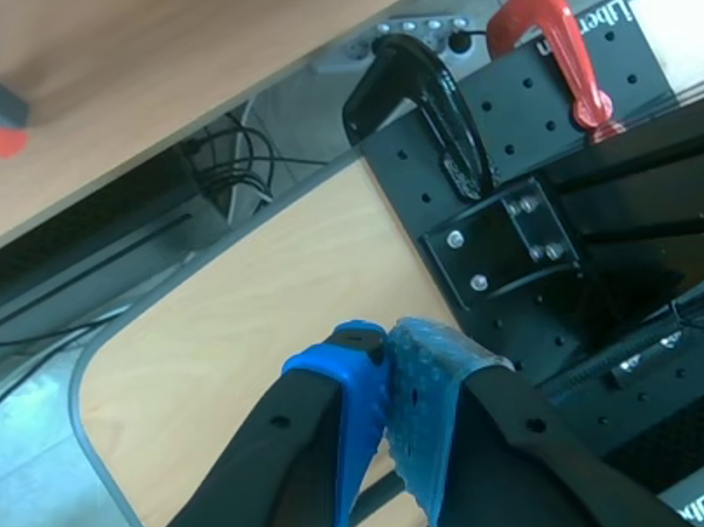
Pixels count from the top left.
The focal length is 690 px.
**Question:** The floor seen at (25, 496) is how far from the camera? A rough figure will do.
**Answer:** 1.09 metres

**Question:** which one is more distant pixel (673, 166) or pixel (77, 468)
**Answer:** pixel (77, 468)

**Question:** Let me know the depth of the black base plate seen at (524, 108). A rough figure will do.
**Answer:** 0.43 metres

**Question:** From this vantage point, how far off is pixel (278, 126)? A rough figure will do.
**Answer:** 1.08 metres

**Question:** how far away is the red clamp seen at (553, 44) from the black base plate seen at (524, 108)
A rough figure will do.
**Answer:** 0.04 metres

